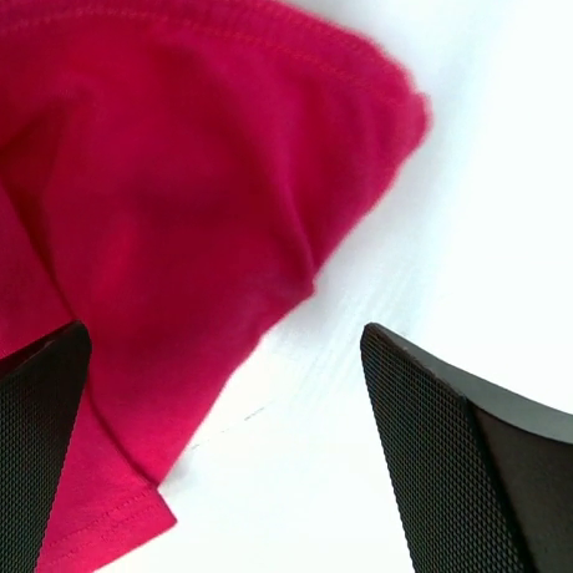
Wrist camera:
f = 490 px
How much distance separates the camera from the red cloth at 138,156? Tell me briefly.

Maybe 14.5cm.

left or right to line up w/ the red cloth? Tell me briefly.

Left, that's it.

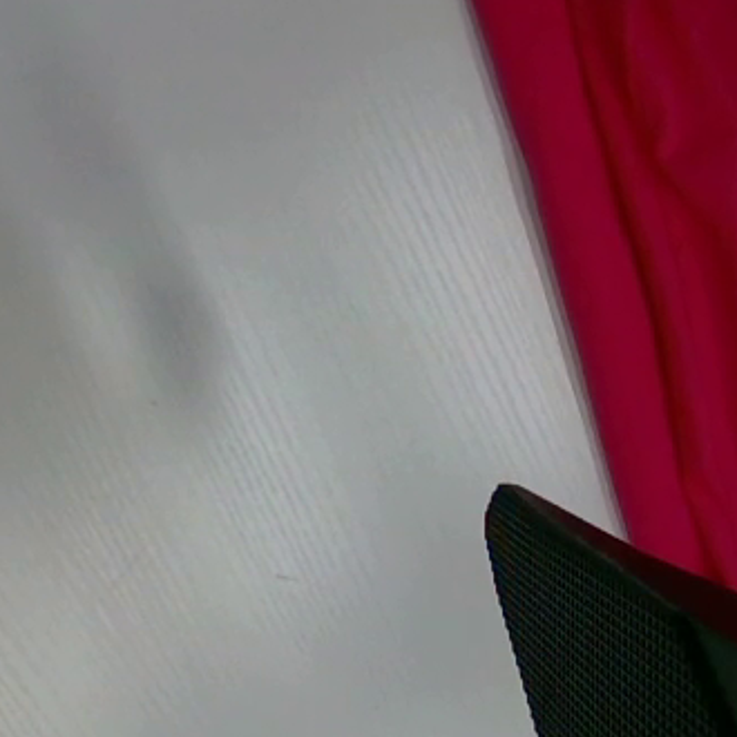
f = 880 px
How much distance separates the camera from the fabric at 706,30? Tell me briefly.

Maybe 29.5cm.

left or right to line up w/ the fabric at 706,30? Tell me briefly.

Right, that's it.

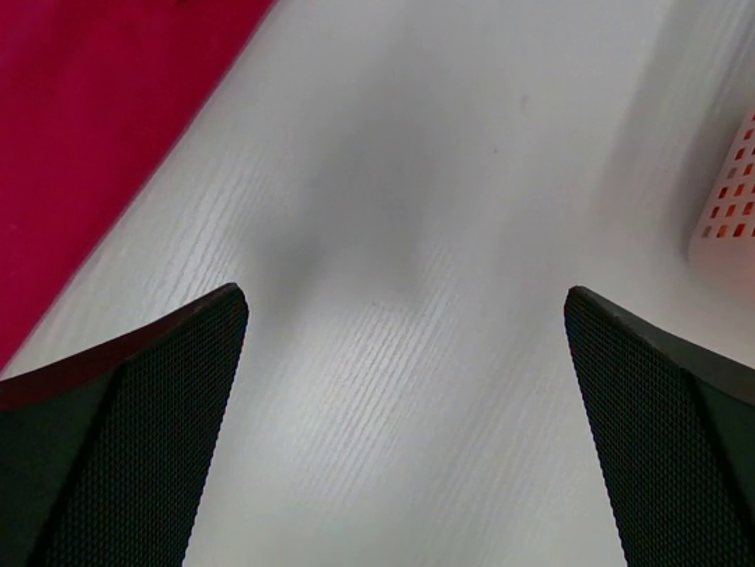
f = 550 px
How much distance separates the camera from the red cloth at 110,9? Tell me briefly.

Maybe 21.8cm.

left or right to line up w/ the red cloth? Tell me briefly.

Left, that's it.

